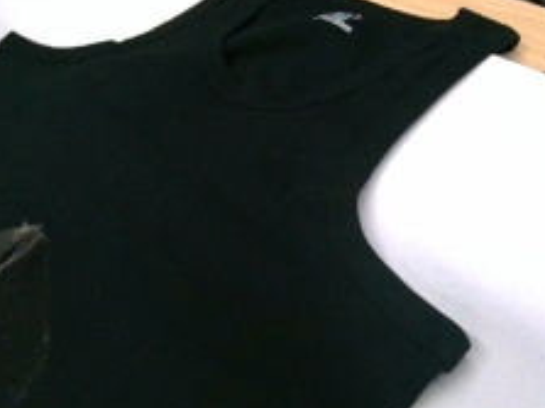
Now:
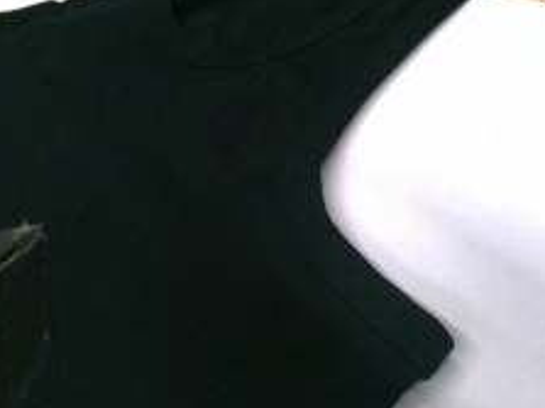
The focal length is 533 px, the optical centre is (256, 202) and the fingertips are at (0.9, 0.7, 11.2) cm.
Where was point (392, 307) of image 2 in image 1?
[417, 313]
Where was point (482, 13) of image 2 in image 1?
[490, 77]
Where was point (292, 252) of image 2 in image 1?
[334, 267]
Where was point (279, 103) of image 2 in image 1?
[320, 143]
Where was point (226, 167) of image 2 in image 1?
[275, 194]
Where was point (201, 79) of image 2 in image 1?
[250, 118]
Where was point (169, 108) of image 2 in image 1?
[223, 141]
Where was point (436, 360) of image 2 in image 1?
[455, 356]
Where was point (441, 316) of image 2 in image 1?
[458, 322]
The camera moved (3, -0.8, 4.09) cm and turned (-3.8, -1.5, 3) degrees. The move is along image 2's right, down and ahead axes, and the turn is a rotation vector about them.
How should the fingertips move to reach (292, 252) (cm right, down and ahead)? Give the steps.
Match in image 1: (334, 267)
Lens distortion: small
With the camera's turn undone = (334, 267) rotated by (3.8, 1.5, -3) degrees = (350, 227)
Shift in x = 350 - 292 = 58 px
Pixels from centre = 350 - 256 = 94 px
Depth = (focal length × move right - pixels from centre × move ahead) / shift = (533 × 3 - 94 × 4.09) / 58 = (1599 - 384.46) / 58 = 1214.54 / 58 = 20.9 cm
Right of the camera = (x - centre x) × depth / focal length = (292 - 256) × 20.9 / 533 = 1.4 cm
Down from the camera = (y - centre y) × depth / focal length = (252 - 202) × 20.9 / 533 = 2.0 cm
From the fingertips = (right, down, depth) - fingertips = (1.4, 2.0, 20.9) - (0.9, 0.7, 11.2) = (0.5, 1.3, 9.7) cm
Would the fingertips close on that exact spot? no
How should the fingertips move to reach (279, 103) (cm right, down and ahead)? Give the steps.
Match in image 1: (320, 143)
Lens distortion: small
With the camera's turn undone = (320, 143) rotated by (3.8, 1.5, -3) degrees = (331, 103)
Shift in x = 331 - 279 = 52 px
Pixels from centre = 331 - 256 = 75 px
Depth = (focal length × move right - pixels from centre × move ahead) / shift = (533 × 3 - 75 × 4.09) / 52 = (1599 - 306.75) / 52 = 1292.25 / 52 = 24.9 cm
Right of the camera = (x - centre x) × depth / focal length = (279 - 256) × 24.9 / 533 = 1.1 cm
Down from the camera = (y - centre y) × depth / focal length = (103 - 202) × 24.9 / 533 = -4.6 cm
From the fingertips = (right, down, depth) - fingertips = (1.1, -4.6, 24.9) - (0.9, 0.7, 11.2) = (0.2, -5.3, 13.7) cm
Would the fingertips close on that exact spot? no
